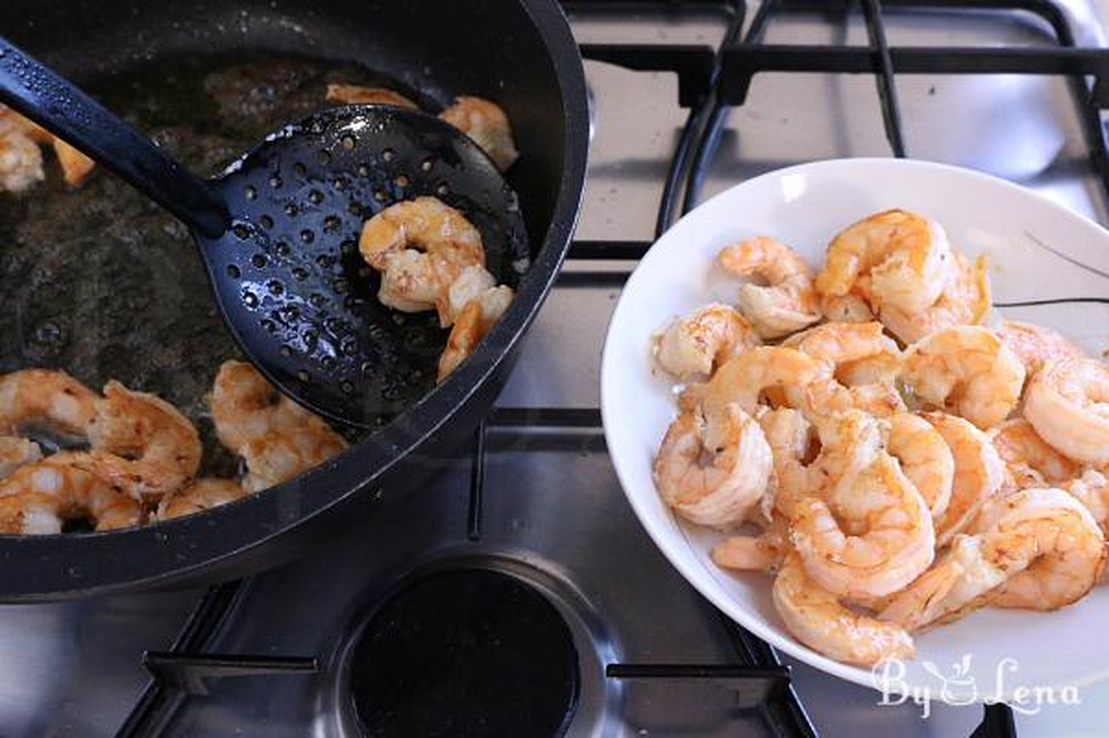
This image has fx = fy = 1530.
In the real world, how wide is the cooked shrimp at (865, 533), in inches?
1.8 inches or so.
